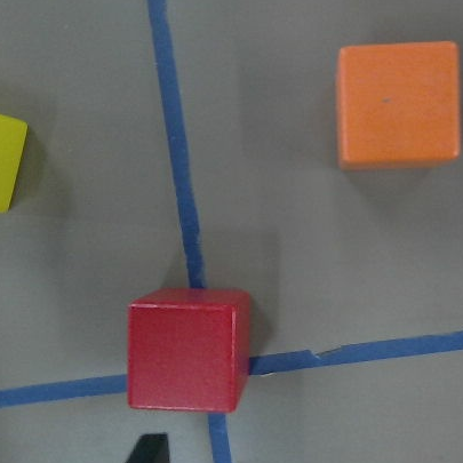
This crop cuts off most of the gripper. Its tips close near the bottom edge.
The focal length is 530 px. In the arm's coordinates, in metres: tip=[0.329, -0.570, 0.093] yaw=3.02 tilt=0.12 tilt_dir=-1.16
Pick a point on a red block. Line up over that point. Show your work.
Red block: at (188, 333)
Going straight down, the gripper lands at: (326, 368)
Error right in the picture ≈ -0.054 m
Error up in the picture ≈ 0.026 m
Picture right, in the arm's axes = (cos(yaw), sin(yaw)) = (cos(3.02), sin(3.02)) = (-0.993, 0.121)
Picture up, in the arm's axes = (-sin(yaw), cos(yaw)) = (-0.121, -0.993)
Move = error right × picture right + error up × picture up = -0.054 × (-0.993, 0.121) + 0.026 × (-0.121, -0.993) = (0.050, -0.032) m
New position = tip + move = (0.329, -0.570) + (0.050, -0.032) = (0.379, -0.602) m
Distance to move = √(0.050² + (-0.032)²) = 0.059 m
Lined up before moving (within 0.02 m)? 0.059 ≥ 0.02, so no
